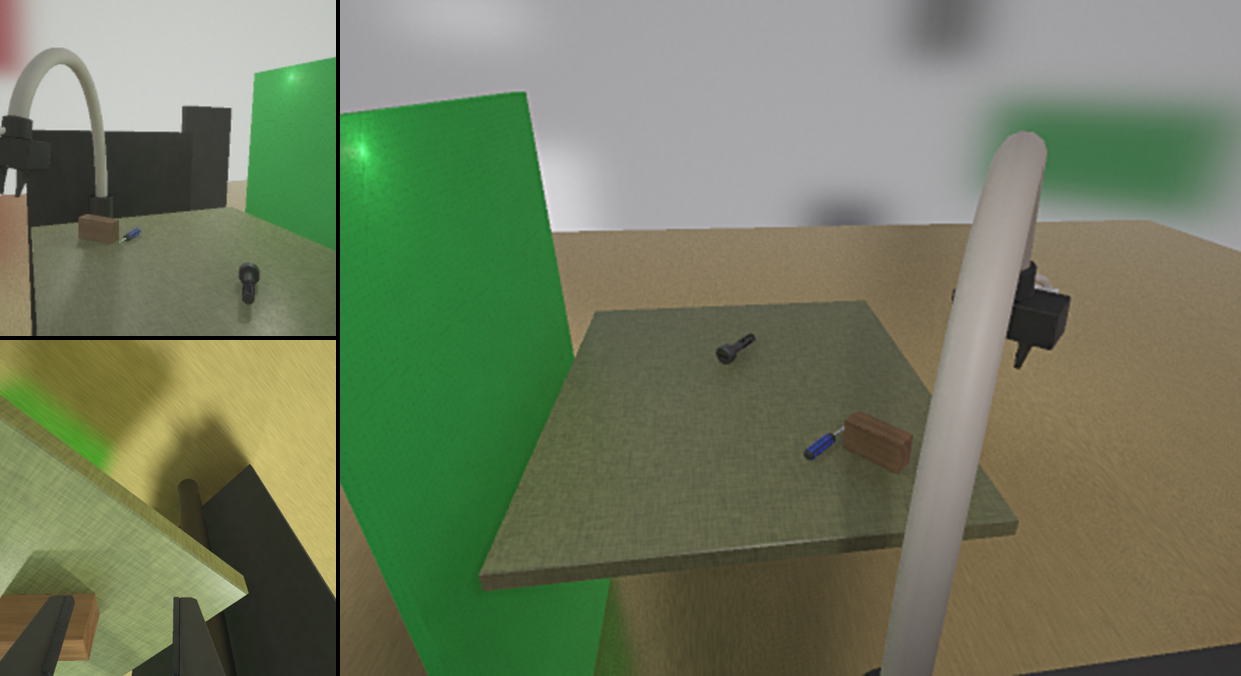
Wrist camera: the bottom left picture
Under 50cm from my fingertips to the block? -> yes
